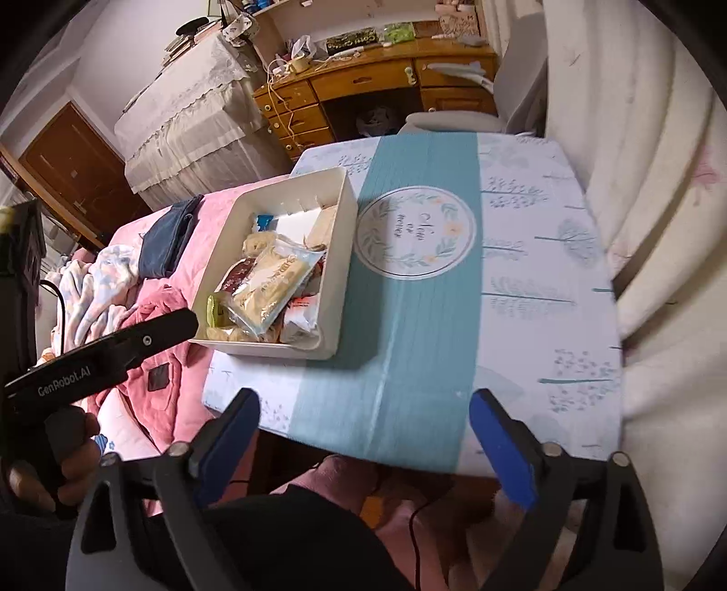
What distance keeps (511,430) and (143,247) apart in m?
1.32

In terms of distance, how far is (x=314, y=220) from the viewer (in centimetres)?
51.1

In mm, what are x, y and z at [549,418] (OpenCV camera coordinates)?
(229, 129, 273)

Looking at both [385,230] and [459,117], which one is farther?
[459,117]

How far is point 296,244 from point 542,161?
52.0 centimetres

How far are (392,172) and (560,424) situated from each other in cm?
52.9

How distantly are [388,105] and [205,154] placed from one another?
119.6 cm

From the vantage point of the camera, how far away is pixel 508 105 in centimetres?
56.1

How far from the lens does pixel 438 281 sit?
1.278ft

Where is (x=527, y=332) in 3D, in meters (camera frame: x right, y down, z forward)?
(0.215, 0.024, 0.324)

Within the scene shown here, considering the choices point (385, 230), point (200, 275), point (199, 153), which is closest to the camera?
point (385, 230)

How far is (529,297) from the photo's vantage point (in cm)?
34.1

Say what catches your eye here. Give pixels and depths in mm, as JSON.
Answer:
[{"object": "cream storage bin", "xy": [336, 291], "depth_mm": 381}]

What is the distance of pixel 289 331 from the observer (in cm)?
35.9

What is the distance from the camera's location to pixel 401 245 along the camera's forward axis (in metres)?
0.43

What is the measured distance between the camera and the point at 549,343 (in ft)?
1.01

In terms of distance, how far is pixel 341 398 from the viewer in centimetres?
36.0

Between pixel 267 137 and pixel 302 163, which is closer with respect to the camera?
pixel 302 163
